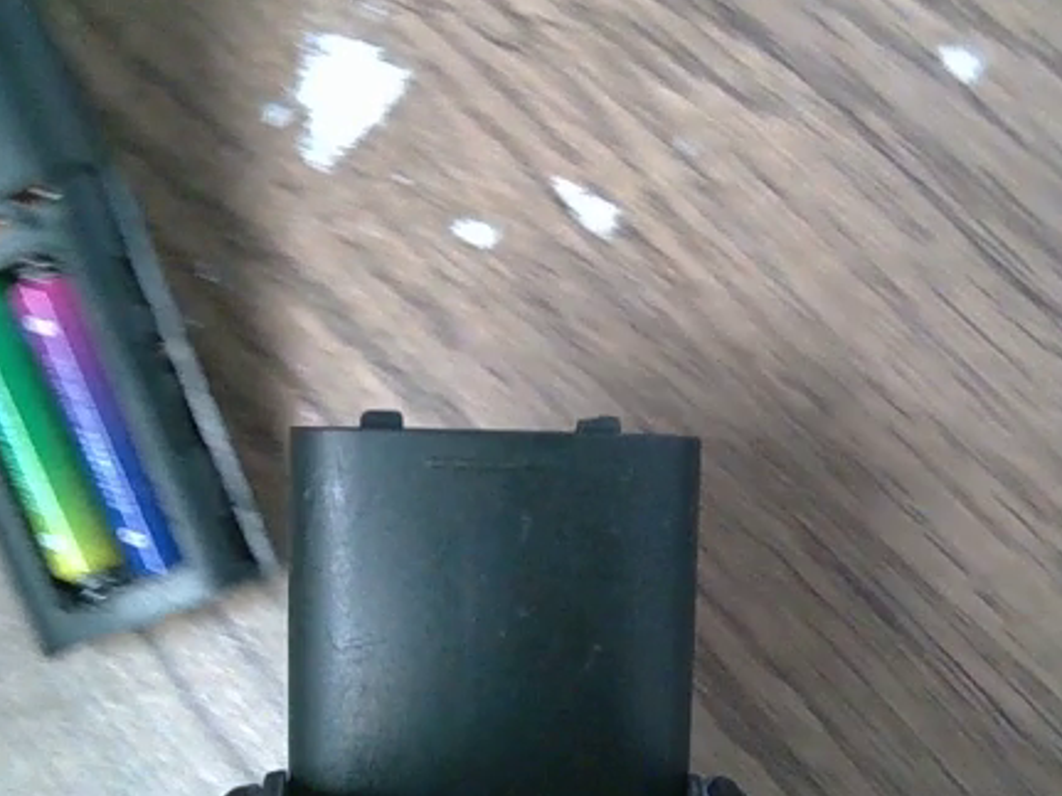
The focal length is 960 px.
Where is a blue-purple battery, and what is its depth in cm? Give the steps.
Pixel: (45, 304)
Edges: (31, 272), (166, 571)
Size in the image = √((166 − 31)² + (571 − 272)²) = 328 px
True size ≈ 4.3 cm
Depth = focal length × true size ÷ size in the image = 960 × 4.3 ÷ 328 = 12.6 cm
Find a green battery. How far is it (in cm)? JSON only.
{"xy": [45, 471], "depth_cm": 13.1}
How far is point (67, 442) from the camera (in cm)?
13.0
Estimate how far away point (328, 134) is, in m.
0.147
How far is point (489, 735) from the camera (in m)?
0.081
